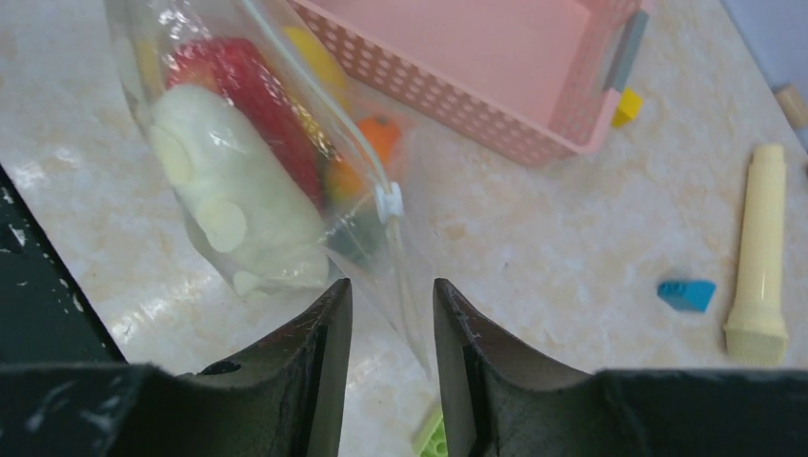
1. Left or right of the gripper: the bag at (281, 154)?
left
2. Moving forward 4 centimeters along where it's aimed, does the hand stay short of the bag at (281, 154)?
yes
